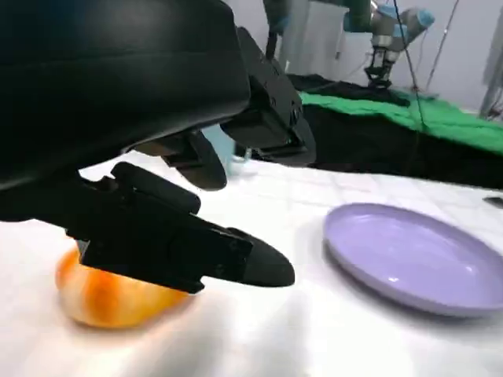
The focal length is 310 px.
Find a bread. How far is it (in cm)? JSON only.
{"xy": [111, 297], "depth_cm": 20.9}
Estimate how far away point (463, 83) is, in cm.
198.1
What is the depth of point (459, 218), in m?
0.501
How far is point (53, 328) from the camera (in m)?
0.211
